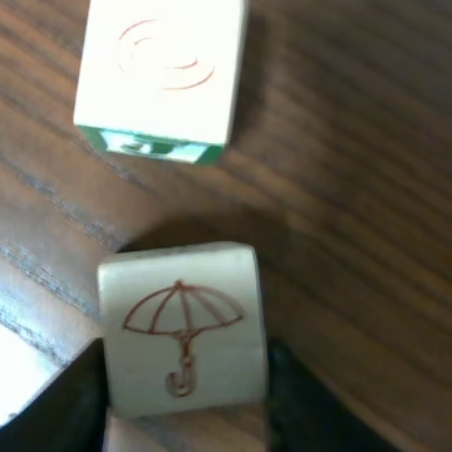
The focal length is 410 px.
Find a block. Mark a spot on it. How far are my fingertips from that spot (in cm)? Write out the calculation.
Where the fingertips would meet: pixel (180, 373), depth ≈ 9.5 cm
Block: pixel (180, 293), depth ≈ 8.4 cm
Ahead = object depth - fingertip depth = 8.4 - 9.5 = -1.1 cm
Right of the fingertips ≈ 0.0 cm
Down from the fingertips ≈ -2.1 cm
Distance = sqrt(ahead^2 + right^2 + down^2) = sqrt((-1.1)^2 + 0.0^2 + (-2.1)^2) = 2.4 cm
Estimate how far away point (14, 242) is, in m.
0.104
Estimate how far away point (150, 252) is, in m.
0.095
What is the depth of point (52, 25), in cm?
10.5
